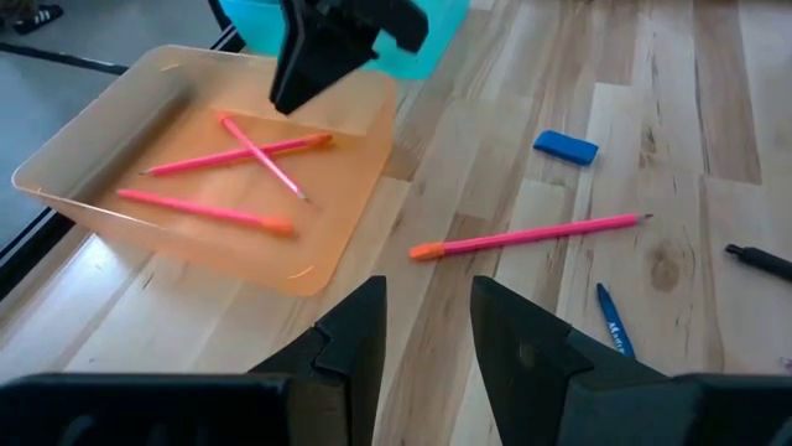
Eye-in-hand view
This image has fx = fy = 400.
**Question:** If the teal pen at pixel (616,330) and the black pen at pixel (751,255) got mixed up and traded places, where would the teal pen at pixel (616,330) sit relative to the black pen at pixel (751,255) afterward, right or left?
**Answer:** Right.

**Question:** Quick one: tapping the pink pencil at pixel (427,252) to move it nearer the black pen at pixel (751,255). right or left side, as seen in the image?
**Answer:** Left.

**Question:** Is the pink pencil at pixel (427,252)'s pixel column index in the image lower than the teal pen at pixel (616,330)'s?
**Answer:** Yes.

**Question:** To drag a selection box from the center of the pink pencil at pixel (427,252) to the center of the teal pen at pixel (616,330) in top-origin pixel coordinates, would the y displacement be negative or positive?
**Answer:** Positive.

